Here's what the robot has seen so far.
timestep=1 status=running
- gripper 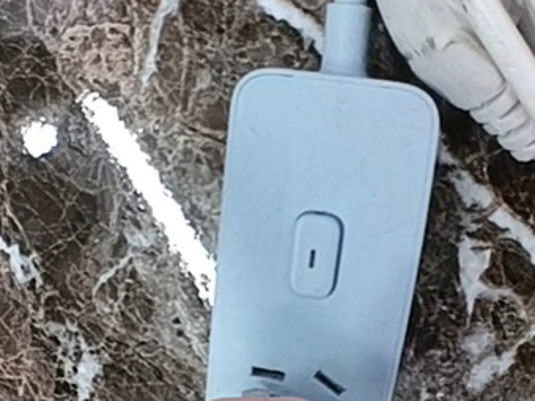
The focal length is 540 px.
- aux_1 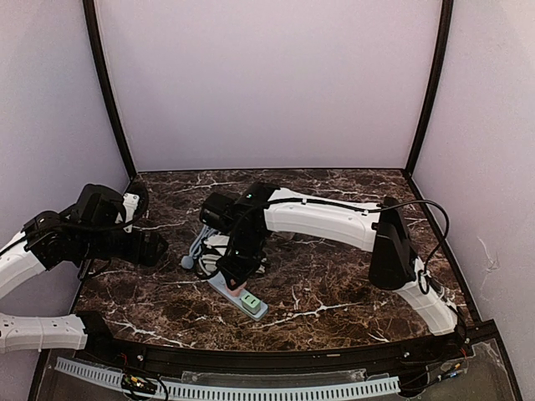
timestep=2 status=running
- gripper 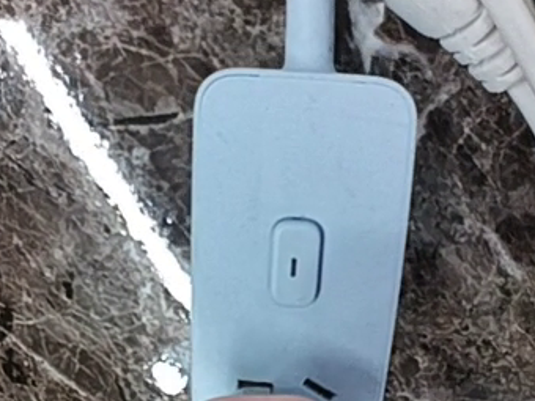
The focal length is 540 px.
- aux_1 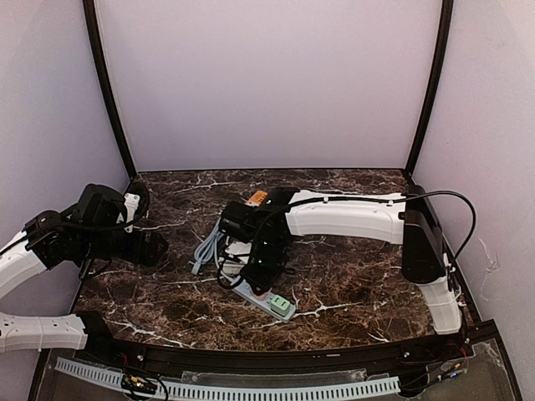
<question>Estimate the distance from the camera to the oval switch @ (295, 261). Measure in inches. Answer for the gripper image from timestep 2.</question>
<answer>4.2 inches.</answer>
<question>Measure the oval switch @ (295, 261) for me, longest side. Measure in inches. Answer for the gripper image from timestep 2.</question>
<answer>0.7 inches.</answer>
